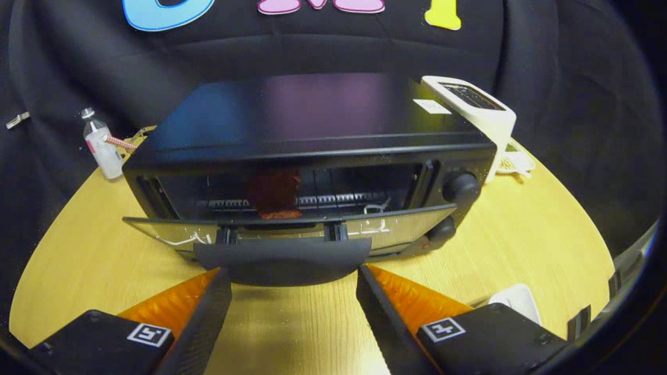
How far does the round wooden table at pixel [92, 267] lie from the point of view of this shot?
It's roughly 0.25 m from the lens.
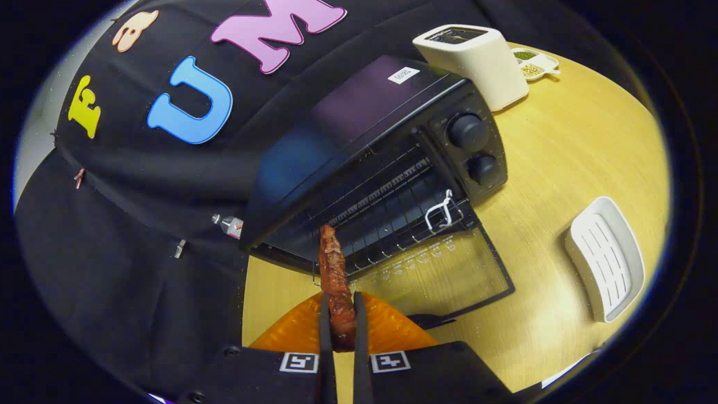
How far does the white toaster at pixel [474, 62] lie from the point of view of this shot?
It's roughly 0.24 m from the lens.
